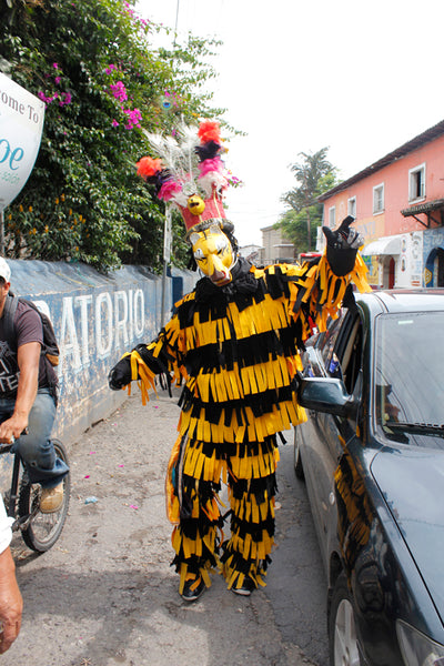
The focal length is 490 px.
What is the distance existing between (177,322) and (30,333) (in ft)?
2.50

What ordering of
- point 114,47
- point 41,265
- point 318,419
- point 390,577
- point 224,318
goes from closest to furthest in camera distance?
point 390,577 < point 224,318 < point 318,419 < point 41,265 < point 114,47

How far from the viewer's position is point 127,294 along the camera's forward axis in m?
6.71

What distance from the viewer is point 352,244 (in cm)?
226

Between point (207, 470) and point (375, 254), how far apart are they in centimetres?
2079

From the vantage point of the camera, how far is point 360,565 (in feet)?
5.12

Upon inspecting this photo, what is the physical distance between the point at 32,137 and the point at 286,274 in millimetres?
2421

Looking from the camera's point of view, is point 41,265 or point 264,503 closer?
point 264,503

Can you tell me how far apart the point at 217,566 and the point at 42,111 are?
11.4ft

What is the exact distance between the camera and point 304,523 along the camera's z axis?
11.5ft

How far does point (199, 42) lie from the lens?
9.92 meters

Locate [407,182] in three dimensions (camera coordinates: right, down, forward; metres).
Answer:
(7.61, -6.16, 20.22)

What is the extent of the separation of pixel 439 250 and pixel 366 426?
17.9 meters

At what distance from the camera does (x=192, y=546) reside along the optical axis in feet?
8.77

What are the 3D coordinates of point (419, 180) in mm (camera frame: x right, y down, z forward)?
(7954, -6162, 19938)

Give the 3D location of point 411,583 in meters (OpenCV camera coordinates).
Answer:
(0.51, 0.68, 1.33)

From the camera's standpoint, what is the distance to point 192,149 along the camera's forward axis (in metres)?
2.85

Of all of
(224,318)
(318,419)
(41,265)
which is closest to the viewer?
(224,318)

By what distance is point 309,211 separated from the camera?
45.1 metres

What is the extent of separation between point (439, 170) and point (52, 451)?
18.6 m

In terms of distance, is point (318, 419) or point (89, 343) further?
point (89, 343)

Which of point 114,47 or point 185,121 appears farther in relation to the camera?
point 114,47

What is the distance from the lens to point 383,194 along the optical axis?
22750 millimetres
